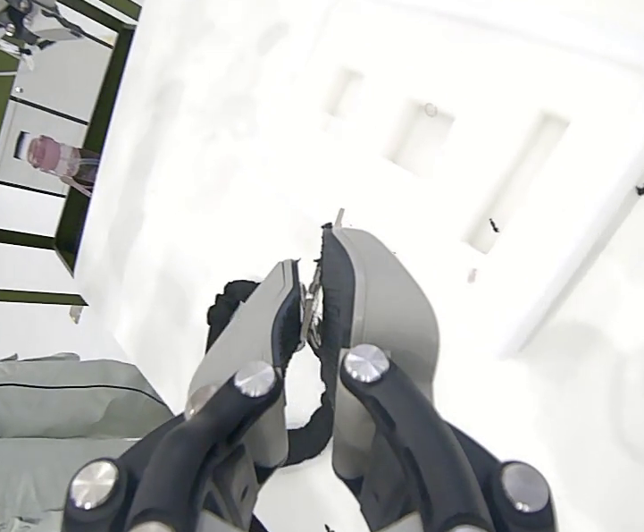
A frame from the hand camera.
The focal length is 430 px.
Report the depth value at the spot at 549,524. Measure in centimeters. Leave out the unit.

6

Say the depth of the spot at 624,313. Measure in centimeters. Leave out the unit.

26

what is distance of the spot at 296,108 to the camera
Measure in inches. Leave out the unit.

16

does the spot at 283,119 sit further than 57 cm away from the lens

no

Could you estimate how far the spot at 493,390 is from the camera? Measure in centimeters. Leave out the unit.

31

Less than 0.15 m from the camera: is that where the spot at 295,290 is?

yes

